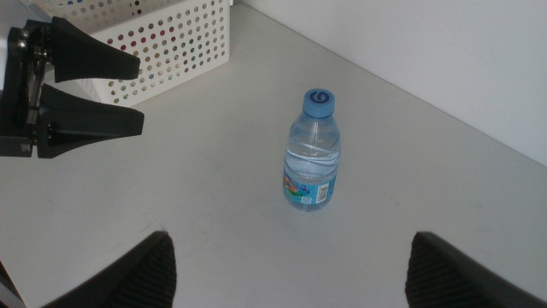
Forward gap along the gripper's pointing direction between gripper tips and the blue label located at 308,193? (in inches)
The gripper's remaining advance to be level with the blue label located at 308,193 is 12.0 inches.
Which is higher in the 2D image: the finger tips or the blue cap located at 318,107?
The blue cap located at 318,107 is higher in the 2D image.
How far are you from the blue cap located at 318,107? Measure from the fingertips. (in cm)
The separation between the fingertips and the blue cap located at 318,107 measures 26.9 centimetres.
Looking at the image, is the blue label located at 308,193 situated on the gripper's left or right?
In this image, the blue label located at 308,193 sits on the gripper's right.
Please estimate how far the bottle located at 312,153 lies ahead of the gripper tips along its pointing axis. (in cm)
Counting only the direction the gripper points, the bottle located at 312,153 is ahead of the jaw tips by 28.2 centimetres.
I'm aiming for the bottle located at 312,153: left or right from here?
Compared with the jaws, the bottle located at 312,153 is off to the right.
